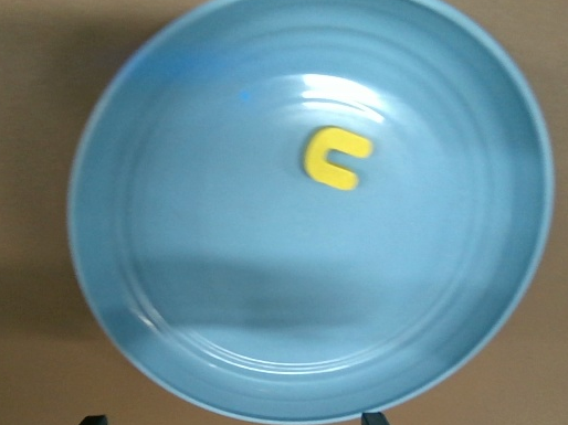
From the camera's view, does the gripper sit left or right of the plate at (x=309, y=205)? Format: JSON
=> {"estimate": "left"}
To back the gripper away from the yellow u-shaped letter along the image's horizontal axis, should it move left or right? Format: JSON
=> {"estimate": "left"}
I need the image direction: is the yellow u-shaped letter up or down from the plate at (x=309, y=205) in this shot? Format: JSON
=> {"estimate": "up"}
